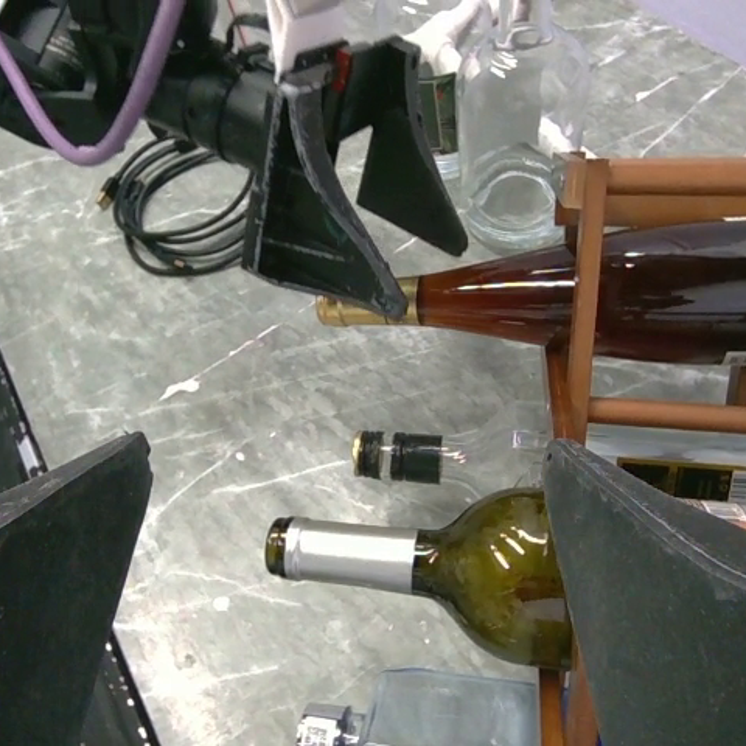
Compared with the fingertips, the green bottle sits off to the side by 5.1 centimeters to the right.
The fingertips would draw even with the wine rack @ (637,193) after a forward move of 16.3 centimeters.
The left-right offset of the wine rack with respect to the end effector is 12.1 centimeters to the right.
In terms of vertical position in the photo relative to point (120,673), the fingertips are further up.
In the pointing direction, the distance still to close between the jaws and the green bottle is 3.5 centimeters.
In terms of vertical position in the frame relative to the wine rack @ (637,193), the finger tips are further down.
